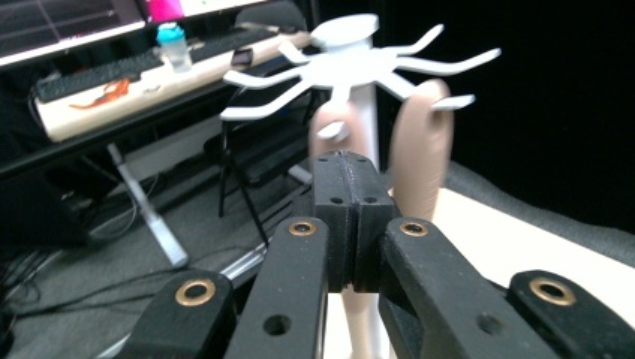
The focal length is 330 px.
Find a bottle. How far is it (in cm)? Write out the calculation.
Pixel: (171, 36)
Endpoints: (162, 50), (187, 44)
Apparent size = √((187 − 162)² + (50 − 44)²) = 26 px
Physical size ≈ 8.7 cm
Depth = focal length × physical size ÷ apparent size = 330 × 8.7 ÷ 26 = 110.4 cm
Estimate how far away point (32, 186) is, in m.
1.276
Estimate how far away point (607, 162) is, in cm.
107.1
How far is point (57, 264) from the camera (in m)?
1.502
